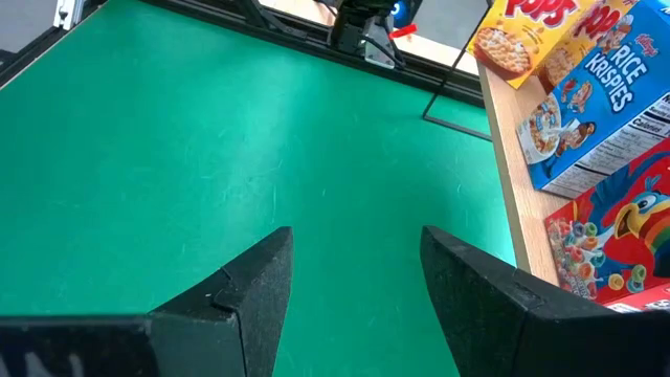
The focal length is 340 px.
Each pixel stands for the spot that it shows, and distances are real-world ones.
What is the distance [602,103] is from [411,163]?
0.818 feet

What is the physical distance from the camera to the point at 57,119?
359 mm

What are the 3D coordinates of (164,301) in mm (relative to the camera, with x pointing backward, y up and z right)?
(-285, -95, -140)

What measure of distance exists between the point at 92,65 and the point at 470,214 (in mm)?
509

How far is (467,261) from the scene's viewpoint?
0.079 meters

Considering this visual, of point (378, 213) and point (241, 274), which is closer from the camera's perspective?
point (241, 274)

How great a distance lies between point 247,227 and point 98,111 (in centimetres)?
21.9

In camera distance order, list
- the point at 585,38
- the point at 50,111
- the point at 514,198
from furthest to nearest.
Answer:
the point at 50,111, the point at 585,38, the point at 514,198

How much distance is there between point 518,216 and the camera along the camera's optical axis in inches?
9.67

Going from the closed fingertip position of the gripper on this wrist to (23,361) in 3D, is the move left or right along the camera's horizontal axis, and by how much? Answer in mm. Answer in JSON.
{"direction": "left", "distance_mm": 43}

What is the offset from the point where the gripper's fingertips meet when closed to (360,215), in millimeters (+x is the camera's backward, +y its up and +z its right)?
(-280, -12, 23)

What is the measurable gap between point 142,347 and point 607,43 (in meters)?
0.315

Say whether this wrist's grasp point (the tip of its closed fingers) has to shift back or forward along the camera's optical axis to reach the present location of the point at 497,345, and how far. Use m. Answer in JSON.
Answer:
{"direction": "back", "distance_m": 0.042}

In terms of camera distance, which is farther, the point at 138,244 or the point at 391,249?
the point at 391,249

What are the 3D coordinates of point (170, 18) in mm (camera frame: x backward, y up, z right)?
(-514, 258, -245)

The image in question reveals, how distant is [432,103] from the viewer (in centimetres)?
53.8

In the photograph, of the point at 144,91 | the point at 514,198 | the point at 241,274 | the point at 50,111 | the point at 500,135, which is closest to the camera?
the point at 241,274

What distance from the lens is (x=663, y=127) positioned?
0.204 m

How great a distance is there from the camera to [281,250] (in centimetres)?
8.7

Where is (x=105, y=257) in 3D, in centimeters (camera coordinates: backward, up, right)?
(-29.2, -5.9, -19.5)

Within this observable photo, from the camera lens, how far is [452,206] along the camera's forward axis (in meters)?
0.435

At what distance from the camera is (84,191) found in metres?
0.321

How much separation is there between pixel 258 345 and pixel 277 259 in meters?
0.020

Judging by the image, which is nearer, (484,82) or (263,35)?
(484,82)

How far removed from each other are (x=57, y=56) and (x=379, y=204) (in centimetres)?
43.2

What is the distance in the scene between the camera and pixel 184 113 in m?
0.410

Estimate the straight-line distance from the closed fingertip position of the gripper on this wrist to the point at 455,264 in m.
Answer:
0.033
